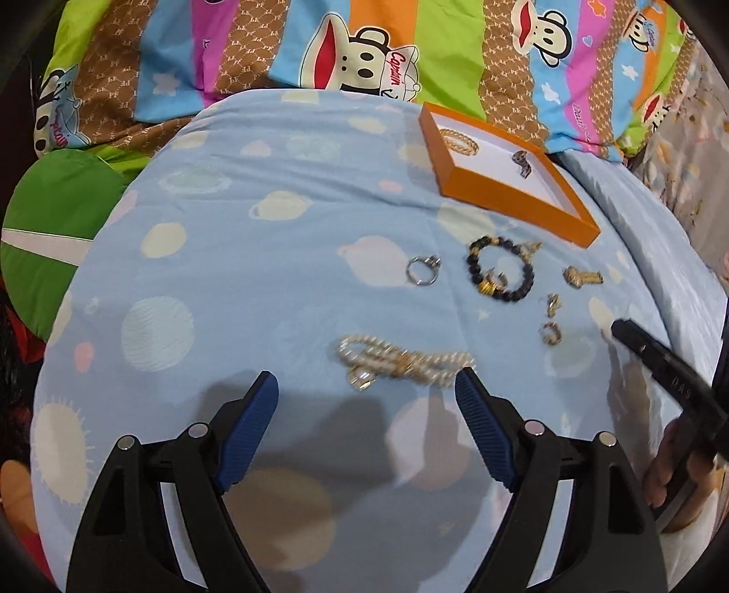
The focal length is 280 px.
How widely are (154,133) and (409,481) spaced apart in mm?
578

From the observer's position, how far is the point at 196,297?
13.9cm

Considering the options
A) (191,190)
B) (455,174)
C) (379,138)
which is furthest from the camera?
(379,138)

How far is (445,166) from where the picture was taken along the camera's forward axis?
22.5 centimetres

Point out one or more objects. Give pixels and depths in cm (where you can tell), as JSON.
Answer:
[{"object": "silver ring", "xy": [423, 270]}, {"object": "green cushion", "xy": [50, 219]}, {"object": "black bead bracelet", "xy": [499, 269]}, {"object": "orange tray", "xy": [515, 201], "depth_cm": 22.3}, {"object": "pearl bracelet", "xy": [403, 361]}]

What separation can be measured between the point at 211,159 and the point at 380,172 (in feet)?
0.510

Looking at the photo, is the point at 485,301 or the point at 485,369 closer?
the point at 485,369

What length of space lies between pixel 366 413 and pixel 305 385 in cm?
3.2

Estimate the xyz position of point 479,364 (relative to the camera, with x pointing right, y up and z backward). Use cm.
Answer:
(6.7, -4.0, -15.1)

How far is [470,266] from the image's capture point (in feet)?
0.618

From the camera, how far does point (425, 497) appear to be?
0.107 metres

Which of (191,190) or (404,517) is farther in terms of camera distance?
(191,190)

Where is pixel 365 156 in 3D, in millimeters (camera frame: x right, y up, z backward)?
(1, 132, -243)

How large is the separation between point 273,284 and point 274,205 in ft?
0.225

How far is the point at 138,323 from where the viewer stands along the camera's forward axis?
0.399 ft

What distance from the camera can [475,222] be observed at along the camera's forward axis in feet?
0.717

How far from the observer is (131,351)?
112 millimetres

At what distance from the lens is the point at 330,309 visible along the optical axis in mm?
152
